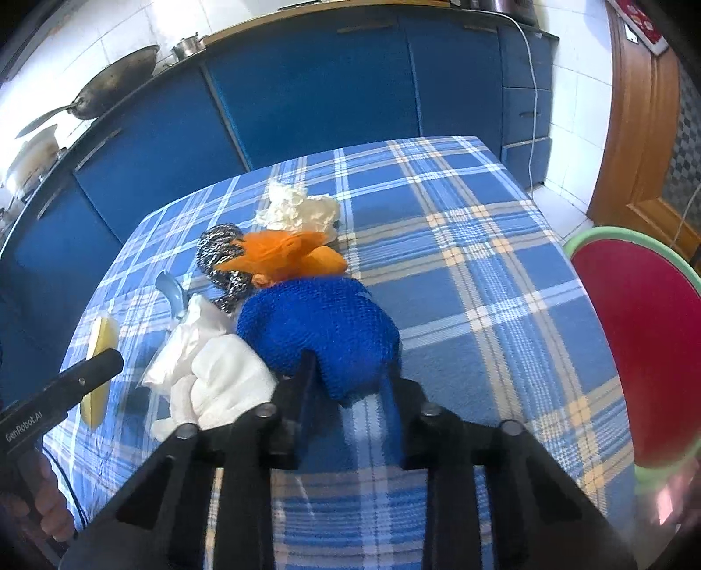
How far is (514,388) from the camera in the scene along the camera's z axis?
10.4 centimetres

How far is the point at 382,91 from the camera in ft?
1.71

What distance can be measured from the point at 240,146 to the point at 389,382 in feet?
1.92

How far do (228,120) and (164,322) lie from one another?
0.47 m

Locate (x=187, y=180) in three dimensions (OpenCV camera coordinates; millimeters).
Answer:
(-362, -248, 494)

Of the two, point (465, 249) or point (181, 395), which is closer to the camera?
point (181, 395)

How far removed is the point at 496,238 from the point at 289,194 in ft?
0.46

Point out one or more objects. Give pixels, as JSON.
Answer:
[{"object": "blue mesh scrubber", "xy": [320, 329]}]

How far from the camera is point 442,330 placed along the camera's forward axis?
134 millimetres

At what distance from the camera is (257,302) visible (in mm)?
134

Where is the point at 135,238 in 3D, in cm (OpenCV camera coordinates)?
(-36.0, -8.7, 34.6)

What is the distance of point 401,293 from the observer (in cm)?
15.6

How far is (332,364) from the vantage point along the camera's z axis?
0.364 ft

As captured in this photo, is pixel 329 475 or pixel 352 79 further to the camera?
pixel 352 79

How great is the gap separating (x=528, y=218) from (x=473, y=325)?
111 millimetres

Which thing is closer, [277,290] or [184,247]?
[277,290]

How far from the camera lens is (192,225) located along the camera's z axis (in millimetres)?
290

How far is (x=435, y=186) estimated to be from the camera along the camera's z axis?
0.22 metres
